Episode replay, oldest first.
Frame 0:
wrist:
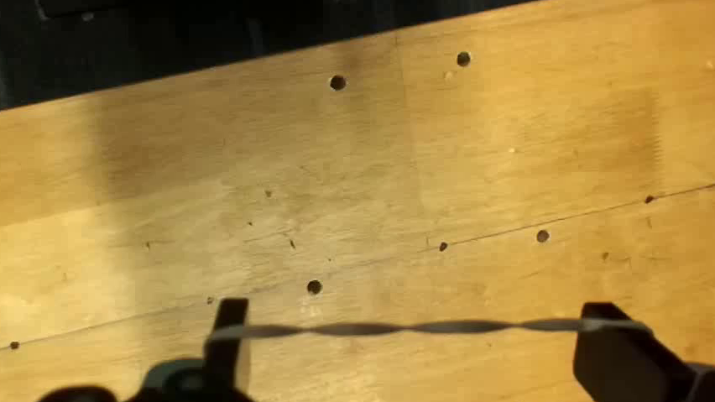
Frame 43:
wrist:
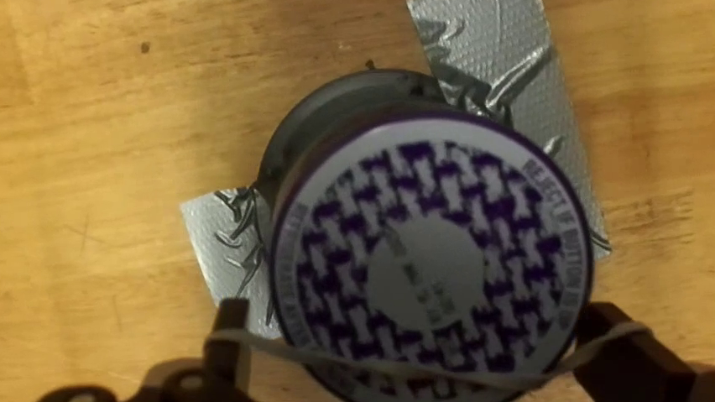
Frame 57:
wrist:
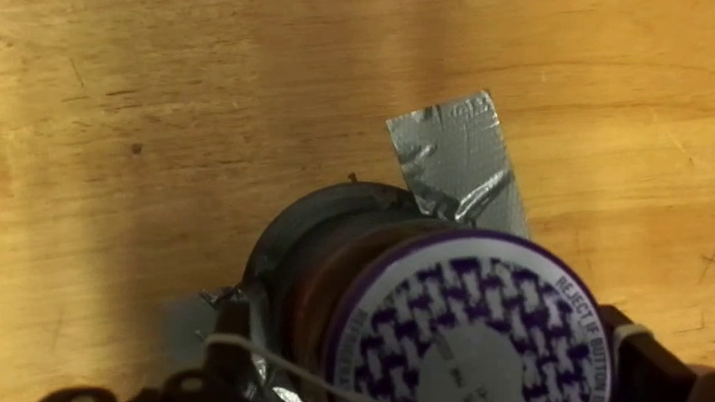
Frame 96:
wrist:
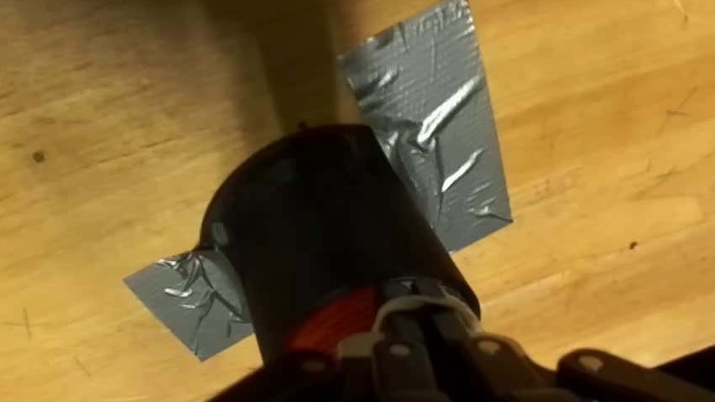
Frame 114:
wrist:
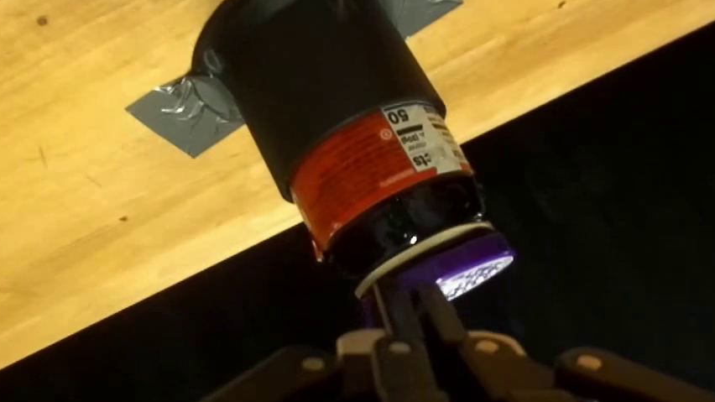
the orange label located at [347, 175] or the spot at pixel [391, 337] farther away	the orange label located at [347, 175]
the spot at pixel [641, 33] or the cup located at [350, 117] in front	the cup located at [350, 117]
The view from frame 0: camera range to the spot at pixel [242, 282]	39.7 centimetres
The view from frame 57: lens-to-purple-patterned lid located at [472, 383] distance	13.7 centimetres
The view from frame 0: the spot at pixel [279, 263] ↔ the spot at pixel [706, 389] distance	30.4 centimetres
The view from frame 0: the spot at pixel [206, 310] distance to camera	39.6 centimetres
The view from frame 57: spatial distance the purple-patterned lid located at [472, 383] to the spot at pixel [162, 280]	15.8 centimetres
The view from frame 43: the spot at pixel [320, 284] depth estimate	13.9 centimetres
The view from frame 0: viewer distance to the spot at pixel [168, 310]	39.2 centimetres
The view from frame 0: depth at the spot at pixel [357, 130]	39.2 centimetres
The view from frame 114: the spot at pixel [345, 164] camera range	23.9 centimetres
